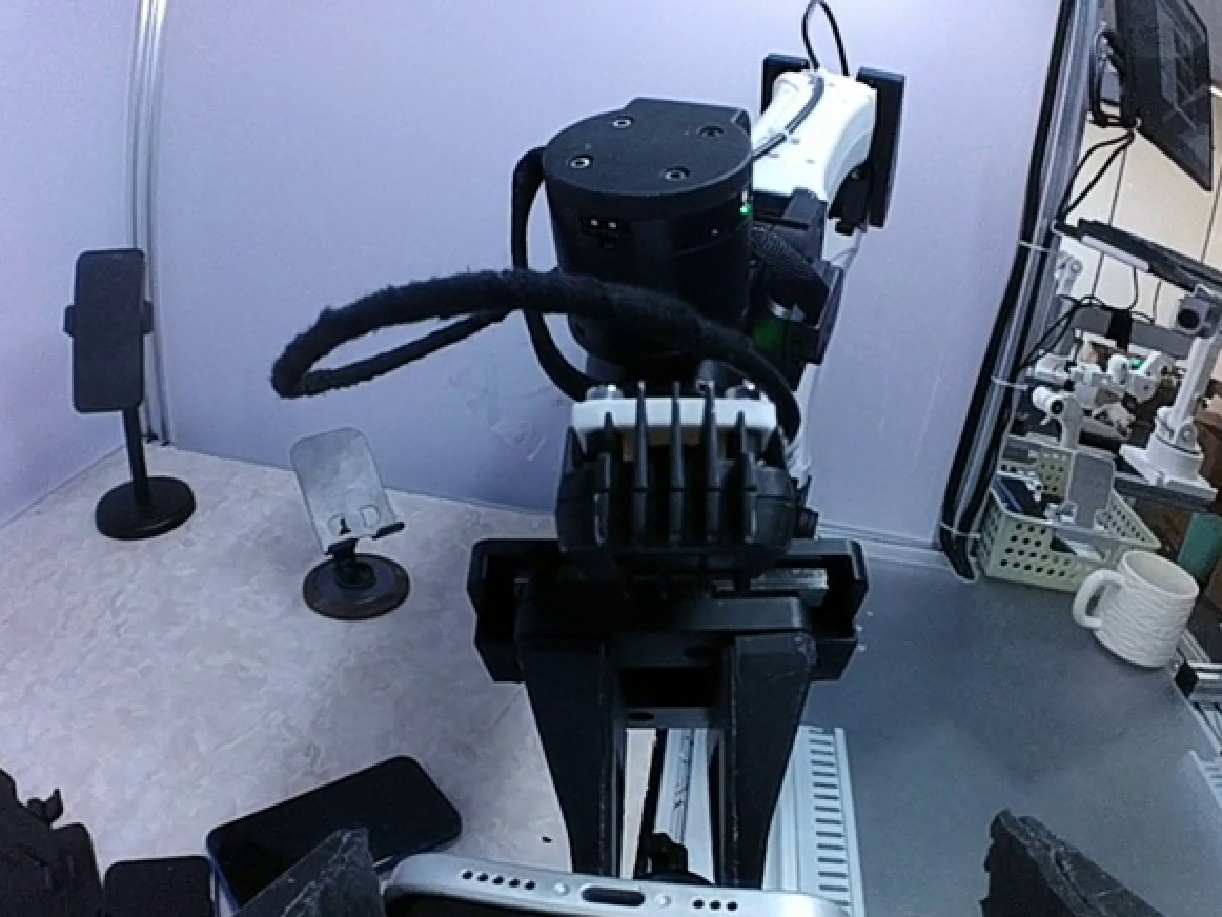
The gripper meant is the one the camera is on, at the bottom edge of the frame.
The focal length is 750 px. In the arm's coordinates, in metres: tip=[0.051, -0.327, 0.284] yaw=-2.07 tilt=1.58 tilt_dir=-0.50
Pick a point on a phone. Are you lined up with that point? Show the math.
Phone: at (621, 905)
Spot straight below the gripper: (682, 883)
Error right in the image ≈ -0.008 m
Error up in the image ≈ -0.002 m
Image right, in the arm's axes = (cos(yaw), sin(yaw)) = (cos(-2.07), sin(-2.07)) = (-0.479, -0.878)
Image up, in the arm's axes = (-sin(yaw), cos(yaw)) = (0.878, -0.479)
Move = error right · image right + error up · image up = -0.008 · (-0.479, -0.878) + (-0.002) · (0.878, -0.479) = (0.002, 0.008) m
Goal = tip + move = (0.051, -0.327) + (0.002, 0.008) = (0.053, -0.319) m
Length of the move = √(0.002² + 0.008²) = 0.008 m
Lined up (within 0.02 m)? 0.008 < 0.02, so yes
